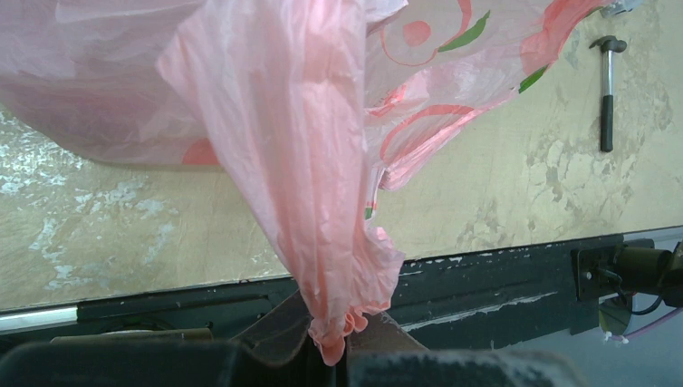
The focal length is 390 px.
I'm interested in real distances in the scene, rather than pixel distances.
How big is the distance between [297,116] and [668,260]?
57.9 centimetres

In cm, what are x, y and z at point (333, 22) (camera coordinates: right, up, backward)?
(-0.1, 3.4, -7.8)

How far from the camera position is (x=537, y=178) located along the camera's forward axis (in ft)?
1.58

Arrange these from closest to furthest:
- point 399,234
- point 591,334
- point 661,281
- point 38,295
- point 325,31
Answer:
point 325,31, point 38,295, point 399,234, point 661,281, point 591,334

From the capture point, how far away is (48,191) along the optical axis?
0.26m

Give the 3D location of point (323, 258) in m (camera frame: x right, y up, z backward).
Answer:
(-0.004, -0.014, -0.082)

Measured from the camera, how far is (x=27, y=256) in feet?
0.85

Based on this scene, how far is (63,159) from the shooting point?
0.882ft

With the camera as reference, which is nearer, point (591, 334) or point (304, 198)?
point (304, 198)

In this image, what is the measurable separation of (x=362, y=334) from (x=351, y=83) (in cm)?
5.1

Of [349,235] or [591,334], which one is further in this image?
[591,334]

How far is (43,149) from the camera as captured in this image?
264mm

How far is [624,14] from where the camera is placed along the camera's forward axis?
22.86 inches

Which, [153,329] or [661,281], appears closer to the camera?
[153,329]

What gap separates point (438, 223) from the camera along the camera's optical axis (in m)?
0.41

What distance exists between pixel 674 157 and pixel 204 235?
768mm

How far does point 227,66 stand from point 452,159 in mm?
369

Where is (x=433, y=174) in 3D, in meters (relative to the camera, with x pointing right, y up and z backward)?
(0.098, 0.020, -0.408)

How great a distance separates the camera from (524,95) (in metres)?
0.47

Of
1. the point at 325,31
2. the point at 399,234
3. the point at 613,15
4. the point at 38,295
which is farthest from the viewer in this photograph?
the point at 613,15

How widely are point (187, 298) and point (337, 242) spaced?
254mm

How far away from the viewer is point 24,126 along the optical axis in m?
0.26

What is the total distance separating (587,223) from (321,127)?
0.57 metres
